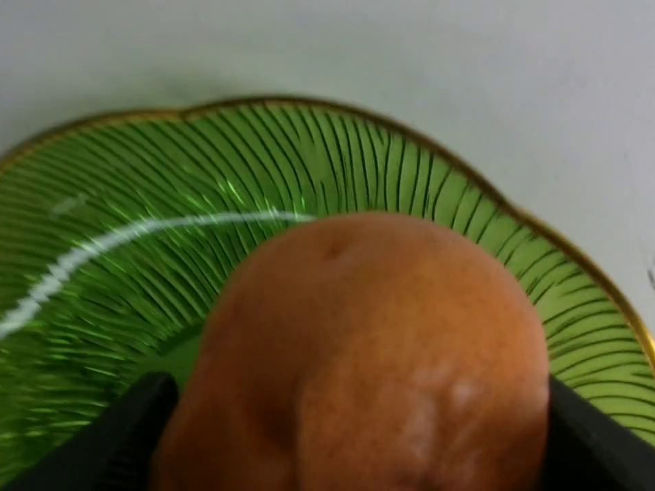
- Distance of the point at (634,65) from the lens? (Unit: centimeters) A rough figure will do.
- Its depth is about 20 centimeters.
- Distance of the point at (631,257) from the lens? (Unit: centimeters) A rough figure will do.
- Its depth is about 20 centimeters.
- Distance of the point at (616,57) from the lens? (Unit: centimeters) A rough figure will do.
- Its depth is about 20 centimeters.
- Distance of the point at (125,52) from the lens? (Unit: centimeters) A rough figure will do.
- Its depth is about 25 centimeters.
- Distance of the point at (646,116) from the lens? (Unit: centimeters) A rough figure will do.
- Its depth is about 20 centimeters.
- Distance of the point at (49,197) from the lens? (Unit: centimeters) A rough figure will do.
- Its depth is about 18 centimeters.
